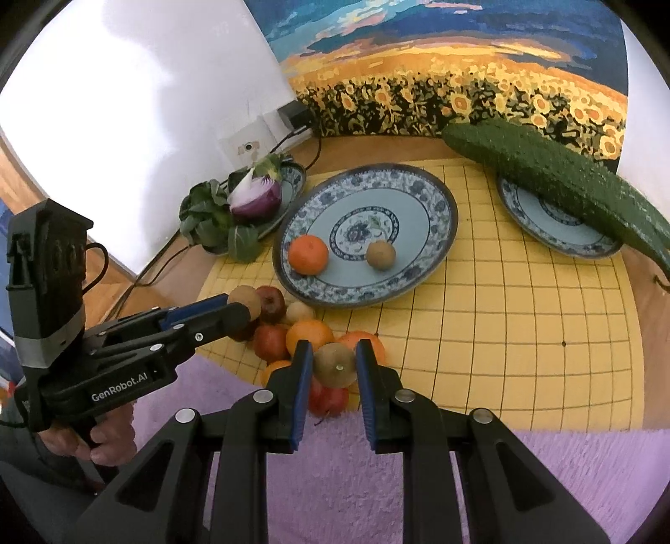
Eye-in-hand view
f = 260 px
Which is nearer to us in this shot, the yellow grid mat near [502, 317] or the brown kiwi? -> Should be the yellow grid mat.
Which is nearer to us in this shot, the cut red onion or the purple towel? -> Should be the purple towel.
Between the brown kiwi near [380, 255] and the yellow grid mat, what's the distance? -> Straight line: 0.104 metres.
